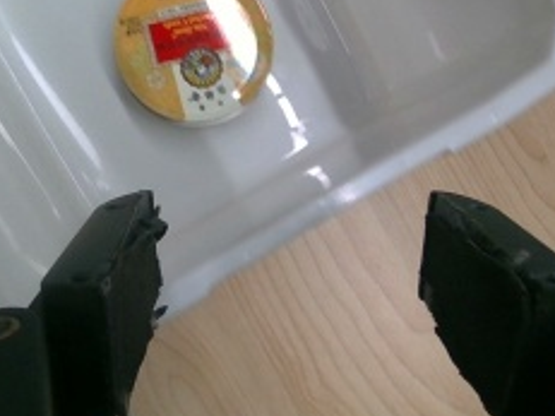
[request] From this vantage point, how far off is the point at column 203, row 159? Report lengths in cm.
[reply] approx. 24.7 centimetres
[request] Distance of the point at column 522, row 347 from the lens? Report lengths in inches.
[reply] approx. 2.9 inches
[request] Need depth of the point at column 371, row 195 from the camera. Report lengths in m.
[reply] approx. 0.262 metres
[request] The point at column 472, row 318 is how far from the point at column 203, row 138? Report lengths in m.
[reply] approx. 0.180 metres
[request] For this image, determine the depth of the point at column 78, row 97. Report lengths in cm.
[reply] approx. 23.7 centimetres
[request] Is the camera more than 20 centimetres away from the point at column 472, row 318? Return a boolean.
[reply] false
